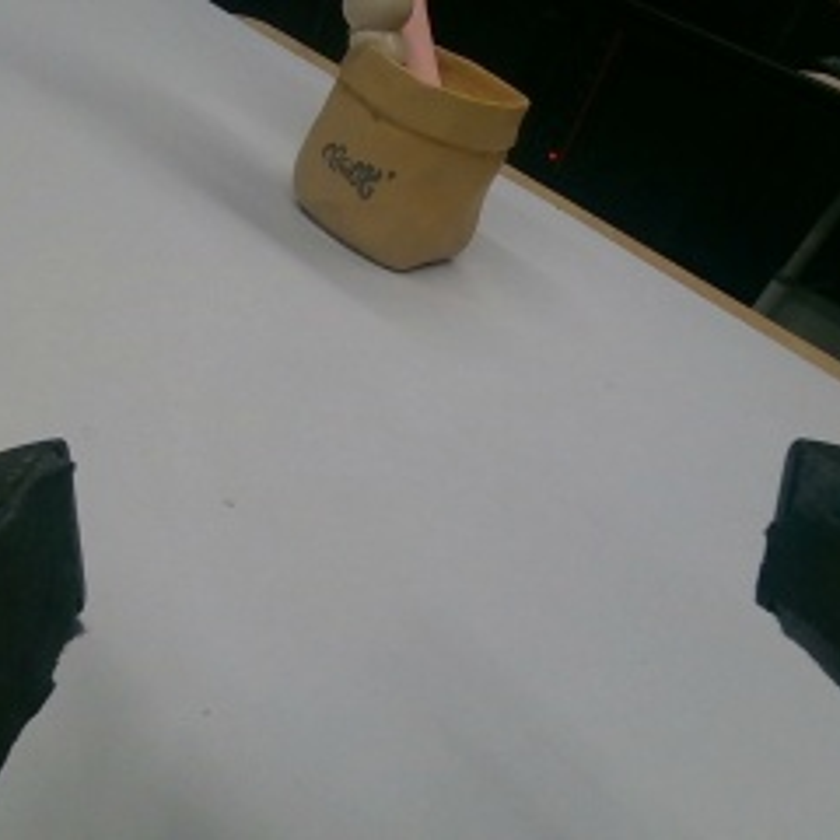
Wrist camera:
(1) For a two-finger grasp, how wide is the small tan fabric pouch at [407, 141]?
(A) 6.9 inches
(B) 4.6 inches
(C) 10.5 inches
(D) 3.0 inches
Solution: D
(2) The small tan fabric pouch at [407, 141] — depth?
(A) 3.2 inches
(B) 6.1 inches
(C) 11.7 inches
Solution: C
